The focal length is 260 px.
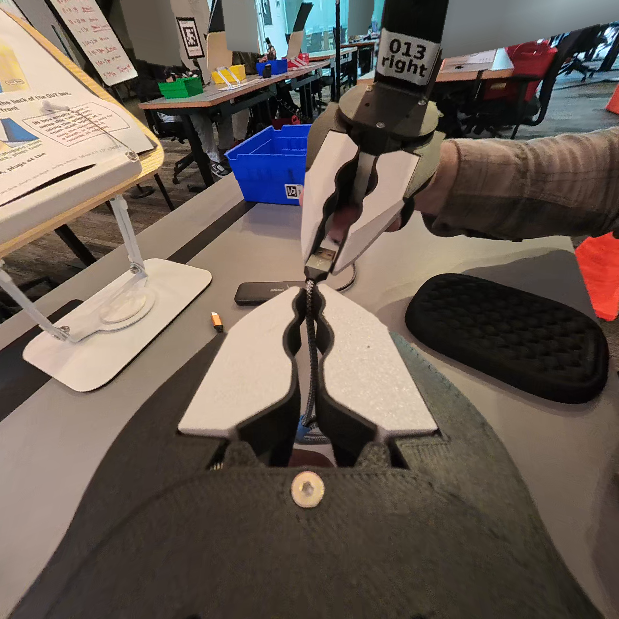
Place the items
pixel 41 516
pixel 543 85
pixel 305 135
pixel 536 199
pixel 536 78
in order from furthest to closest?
pixel 543 85 > pixel 536 78 > pixel 305 135 > pixel 536 199 > pixel 41 516

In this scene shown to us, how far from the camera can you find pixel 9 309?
1.417 m

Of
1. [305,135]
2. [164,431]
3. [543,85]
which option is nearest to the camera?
[164,431]

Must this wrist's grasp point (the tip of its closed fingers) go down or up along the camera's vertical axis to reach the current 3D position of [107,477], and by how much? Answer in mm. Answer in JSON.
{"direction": "down", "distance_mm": 46}

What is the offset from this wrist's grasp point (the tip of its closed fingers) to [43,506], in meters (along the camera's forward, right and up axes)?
(0.081, -0.230, -0.181)

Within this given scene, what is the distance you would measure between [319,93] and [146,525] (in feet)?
17.235

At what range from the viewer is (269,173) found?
523 millimetres

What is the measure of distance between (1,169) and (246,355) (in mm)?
329

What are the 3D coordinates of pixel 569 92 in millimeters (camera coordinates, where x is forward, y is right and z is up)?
(3806, 3806, 3182)

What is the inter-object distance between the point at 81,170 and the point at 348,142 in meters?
0.275

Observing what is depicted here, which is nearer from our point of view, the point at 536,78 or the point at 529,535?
the point at 529,535

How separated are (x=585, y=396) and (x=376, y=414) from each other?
0.285m

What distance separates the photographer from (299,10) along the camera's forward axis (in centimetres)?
256.2

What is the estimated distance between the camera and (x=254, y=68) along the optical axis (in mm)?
2842

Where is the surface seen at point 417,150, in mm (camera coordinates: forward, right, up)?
(178, 74, 109)

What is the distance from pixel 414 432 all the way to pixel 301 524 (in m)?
0.033

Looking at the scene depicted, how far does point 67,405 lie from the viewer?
11.36 inches

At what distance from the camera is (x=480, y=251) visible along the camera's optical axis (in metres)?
0.397

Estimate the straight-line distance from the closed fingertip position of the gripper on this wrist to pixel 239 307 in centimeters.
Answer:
24.8

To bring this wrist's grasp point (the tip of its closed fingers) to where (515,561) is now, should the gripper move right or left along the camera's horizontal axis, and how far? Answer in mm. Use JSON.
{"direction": "right", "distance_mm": 32}

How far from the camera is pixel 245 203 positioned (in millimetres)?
596

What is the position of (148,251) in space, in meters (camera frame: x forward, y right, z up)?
(0.497, -0.309, 0.110)

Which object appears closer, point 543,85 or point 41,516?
point 41,516

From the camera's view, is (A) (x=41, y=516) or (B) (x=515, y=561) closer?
(B) (x=515, y=561)

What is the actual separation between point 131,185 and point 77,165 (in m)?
0.058

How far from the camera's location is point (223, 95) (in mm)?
1964

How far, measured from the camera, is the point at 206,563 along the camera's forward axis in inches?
1.60
